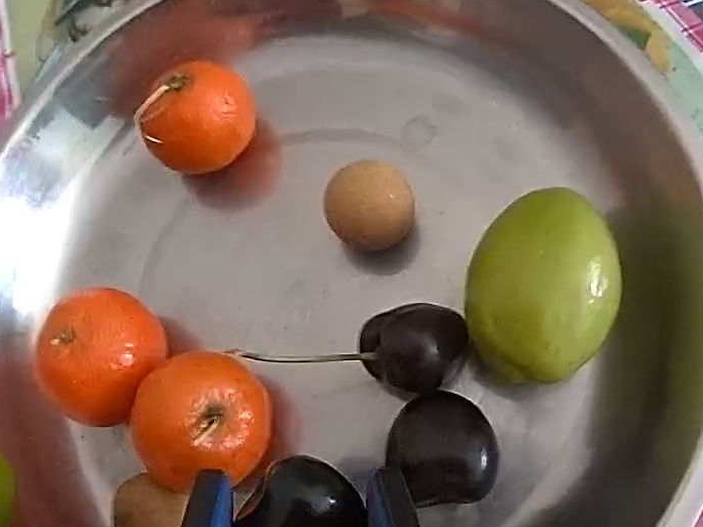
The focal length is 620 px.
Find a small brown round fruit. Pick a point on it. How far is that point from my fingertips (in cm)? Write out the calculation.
Where the fingertips would meet: at (296, 499), depth ≈ 12.9 cm
Small brown round fruit: at (365, 198), depth ≈ 16.5 cm
Forward = object depth - fingertip depth = 16.5 - 12.9 = 3.6 cm
Right of the fingertips ≈ 1.9 cm
Down from the fingertips ≈ -7.2 cm
Total distance = √(forward² + right² + down²) = √(3.6² + 1.9² + (-7.2)²) = 8.3 cm
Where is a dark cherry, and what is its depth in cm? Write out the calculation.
Pixel: (443, 444)
Edges: (438, 391), (446, 502)
Size in pixels = √((446 - 438)² + (502 - 391)²) = 111 px
Real size ≈ 2.8 cm
Distance from the camera = focal length × real size / size in pixels = 620 × 2.8 / 111 = 15.6 cm
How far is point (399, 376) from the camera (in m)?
0.153
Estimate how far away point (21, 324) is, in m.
0.200
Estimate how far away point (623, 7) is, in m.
0.181
